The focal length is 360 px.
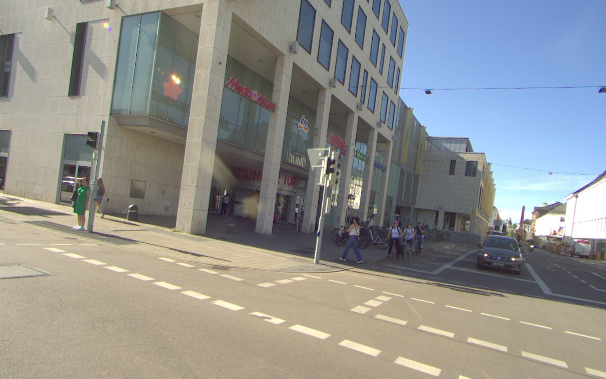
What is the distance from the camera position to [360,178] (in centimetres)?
3986

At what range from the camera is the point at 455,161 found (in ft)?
204

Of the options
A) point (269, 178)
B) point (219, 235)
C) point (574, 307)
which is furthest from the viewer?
point (269, 178)

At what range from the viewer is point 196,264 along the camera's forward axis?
29.0ft

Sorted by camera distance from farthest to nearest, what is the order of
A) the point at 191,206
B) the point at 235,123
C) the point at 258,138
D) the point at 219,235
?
1. the point at 258,138
2. the point at 235,123
3. the point at 219,235
4. the point at 191,206

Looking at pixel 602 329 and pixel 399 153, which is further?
pixel 399 153

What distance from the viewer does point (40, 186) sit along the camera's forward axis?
19098mm

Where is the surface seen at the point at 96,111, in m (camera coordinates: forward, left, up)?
(17.58, 10.00, 3.63)

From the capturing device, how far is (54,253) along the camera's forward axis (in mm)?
7502

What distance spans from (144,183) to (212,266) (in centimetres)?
1212

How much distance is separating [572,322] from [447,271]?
7020mm

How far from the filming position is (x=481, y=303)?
8619 millimetres

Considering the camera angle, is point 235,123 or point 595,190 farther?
point 595,190

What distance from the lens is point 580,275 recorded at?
19419 mm

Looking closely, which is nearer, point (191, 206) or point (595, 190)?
point (191, 206)

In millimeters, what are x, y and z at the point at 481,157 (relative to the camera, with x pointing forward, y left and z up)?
(60502, -29190, 5048)

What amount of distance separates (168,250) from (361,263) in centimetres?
671

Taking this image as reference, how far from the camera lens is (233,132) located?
2123 centimetres

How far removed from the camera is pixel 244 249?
42.2 feet

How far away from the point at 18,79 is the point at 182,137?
432 inches

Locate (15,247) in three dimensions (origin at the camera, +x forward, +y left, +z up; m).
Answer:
(7.59, 6.17, -1.19)

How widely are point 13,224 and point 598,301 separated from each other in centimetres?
1883

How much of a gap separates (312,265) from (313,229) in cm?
1254
